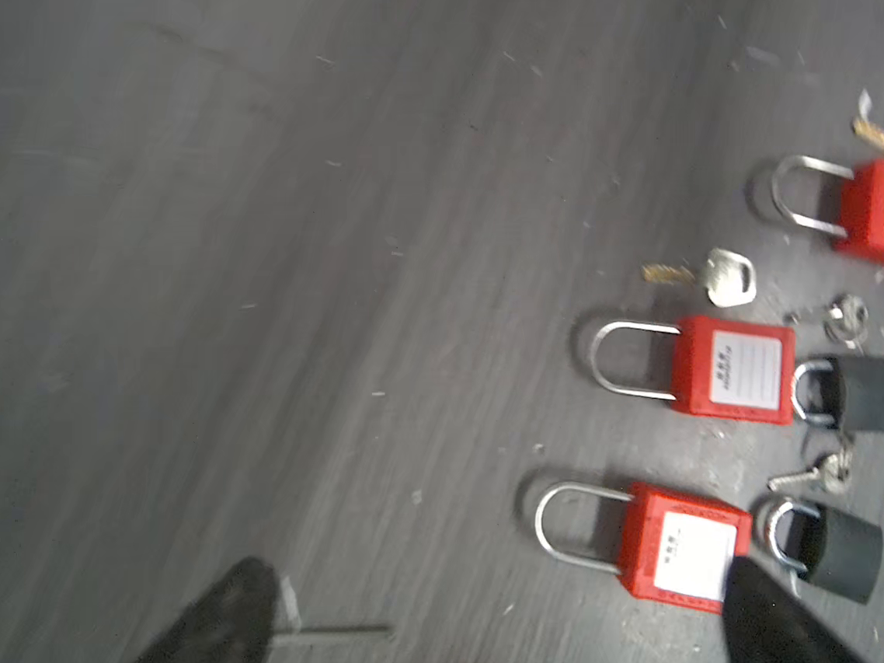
**Question:** From the viewpoint of someone looking back toward the camera, is the black padlock at (857, 380) on their right or left?
**Answer:** left

**Question:** Coming at the red padlock at (686, 535) from the side opposite the black padlock at (857, 380): is that the right or left in the camera image?
**Answer:** left

**Question:** In a NumPy image array indexed as img[row, col] with row 0 at the top, is the row index of the red padlock at (686, 535) larger than that of the black padlock at (857, 380)?
**Answer:** yes

